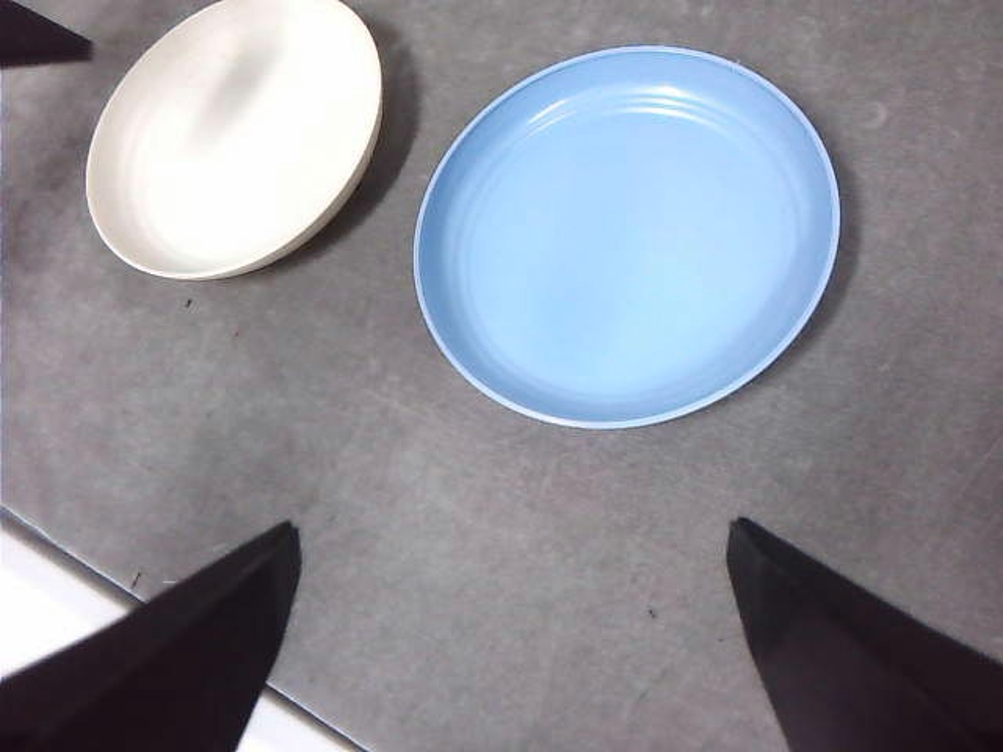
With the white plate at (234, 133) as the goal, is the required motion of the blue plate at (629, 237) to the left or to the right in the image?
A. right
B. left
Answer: B
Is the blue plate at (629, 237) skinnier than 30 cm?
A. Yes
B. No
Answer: A
